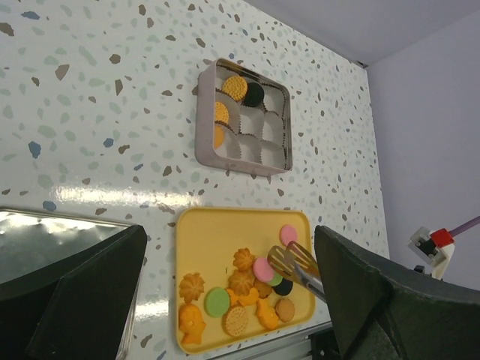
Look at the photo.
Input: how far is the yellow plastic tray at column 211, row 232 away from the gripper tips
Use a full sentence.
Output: The distance from the fingertips to the yellow plastic tray at column 211, row 232 is 35.2 cm.
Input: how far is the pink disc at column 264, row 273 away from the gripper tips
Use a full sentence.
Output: The distance from the fingertips to the pink disc at column 264, row 273 is 39.3 cm.
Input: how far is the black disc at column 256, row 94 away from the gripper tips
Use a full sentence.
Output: The distance from the fingertips to the black disc at column 256, row 94 is 45.0 cm.
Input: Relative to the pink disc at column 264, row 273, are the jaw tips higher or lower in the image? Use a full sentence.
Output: In the image, the jaw tips appear higher than the pink disc at column 264, row 273.
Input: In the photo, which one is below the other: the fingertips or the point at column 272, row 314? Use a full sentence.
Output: The point at column 272, row 314 appears below the fingertips in the photo.
